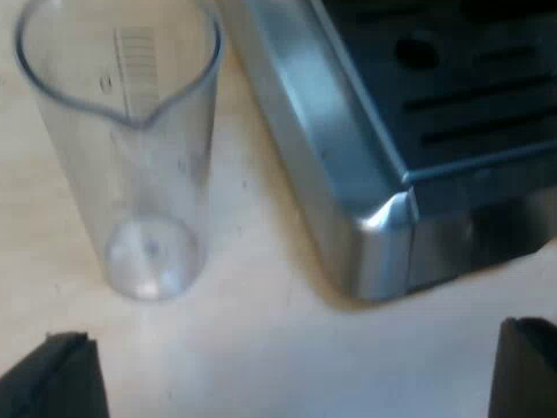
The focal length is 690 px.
The picture puts the espresso machine @ (362, 160) at a depth of 0.241 metres.
Between the surface at (474, 292) and the surface at (85, 402), the nearer to the camera turns out to be the surface at (85, 402).
The surface at (153, 395) lies at a distance from the espresso machine @ (362, 160) of about 0.111 metres.
For the surface at (66, 145) versus the surface at (350, 78), the deeper object is the surface at (350, 78).
In camera coordinates, the surface at (300, 277) has a depth of 0.276 metres.
Between the surface at (85, 402) and the surface at (350, 78), the distance is 0.179 metres.
The distance from the camera to the surface at (153, 395) is 0.247 metres.
Along the camera's viewing axis, the surface at (477, 37) is 0.276 metres out.
